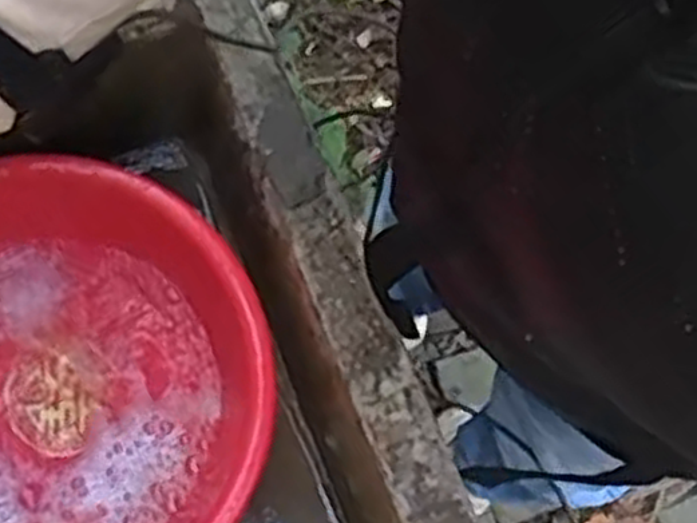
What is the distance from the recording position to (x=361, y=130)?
55.25 inches

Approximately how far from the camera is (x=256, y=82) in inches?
26.19

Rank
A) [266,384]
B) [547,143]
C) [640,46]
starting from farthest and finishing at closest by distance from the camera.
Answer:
[266,384]
[547,143]
[640,46]

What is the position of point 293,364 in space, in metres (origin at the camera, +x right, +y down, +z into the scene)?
(-0.048, 0.087, 0.818)

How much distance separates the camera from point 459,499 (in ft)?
2.026

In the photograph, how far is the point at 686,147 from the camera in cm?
20.5

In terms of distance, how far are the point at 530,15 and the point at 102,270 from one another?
0.627 metres

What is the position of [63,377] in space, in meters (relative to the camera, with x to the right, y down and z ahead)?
(-0.237, 0.097, 0.780)

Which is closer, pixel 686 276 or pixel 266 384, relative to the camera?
pixel 686 276

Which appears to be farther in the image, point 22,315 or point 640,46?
point 22,315

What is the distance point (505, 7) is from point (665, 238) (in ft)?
0.213

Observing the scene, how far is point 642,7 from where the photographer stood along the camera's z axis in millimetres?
201

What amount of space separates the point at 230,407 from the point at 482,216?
0.513 metres

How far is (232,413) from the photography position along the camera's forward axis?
765mm

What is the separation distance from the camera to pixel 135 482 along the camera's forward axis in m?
0.765

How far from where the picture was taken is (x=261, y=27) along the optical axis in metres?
0.684

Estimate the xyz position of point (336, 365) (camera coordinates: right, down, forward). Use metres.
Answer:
(-0.009, 0.068, 0.638)

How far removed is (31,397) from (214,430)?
157 millimetres

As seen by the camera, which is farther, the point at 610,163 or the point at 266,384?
the point at 266,384

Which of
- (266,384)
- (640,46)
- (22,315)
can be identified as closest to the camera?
(640,46)

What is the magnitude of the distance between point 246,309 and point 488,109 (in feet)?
1.575

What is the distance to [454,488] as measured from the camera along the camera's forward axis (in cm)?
62.0
